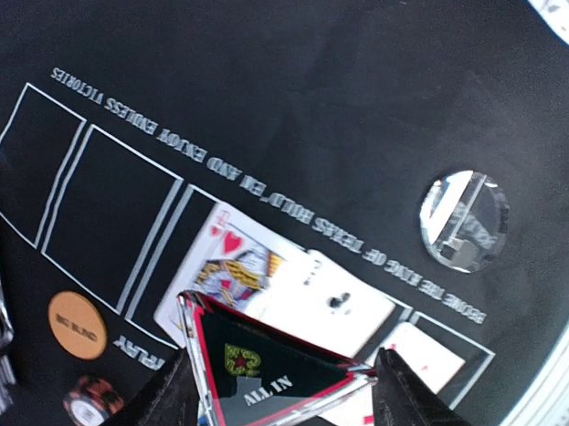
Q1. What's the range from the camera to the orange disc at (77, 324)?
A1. It's roughly 168 mm from the lens.

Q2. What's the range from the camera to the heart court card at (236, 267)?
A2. It's roughly 165 mm from the lens.

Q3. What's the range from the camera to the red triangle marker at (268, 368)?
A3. It's roughly 79 mm from the lens.

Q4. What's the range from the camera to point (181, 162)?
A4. It's roughly 163 mm from the lens.

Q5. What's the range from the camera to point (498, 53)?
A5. It's roughly 158 mm from the lens.

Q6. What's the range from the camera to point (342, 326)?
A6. It's roughly 169 mm from the lens.

